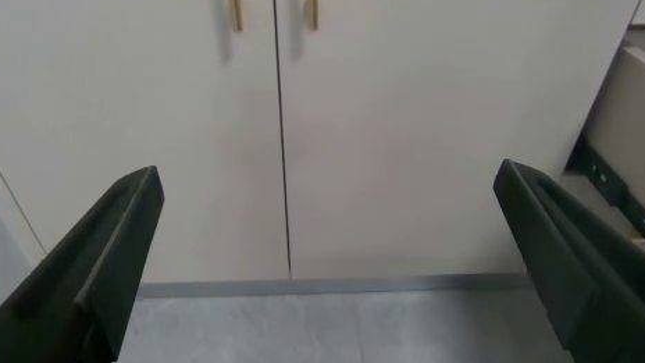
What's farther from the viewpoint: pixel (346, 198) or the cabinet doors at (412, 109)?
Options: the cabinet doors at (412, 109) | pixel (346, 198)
pixel (346, 198)
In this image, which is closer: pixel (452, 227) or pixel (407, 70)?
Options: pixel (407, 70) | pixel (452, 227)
pixel (407, 70)
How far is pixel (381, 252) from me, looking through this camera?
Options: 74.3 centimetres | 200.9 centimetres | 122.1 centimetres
74.3 centimetres
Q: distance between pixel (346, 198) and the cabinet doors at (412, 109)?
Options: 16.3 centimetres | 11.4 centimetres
16.3 centimetres
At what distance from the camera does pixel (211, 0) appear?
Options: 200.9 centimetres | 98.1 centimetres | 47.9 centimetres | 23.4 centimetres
47.9 centimetres
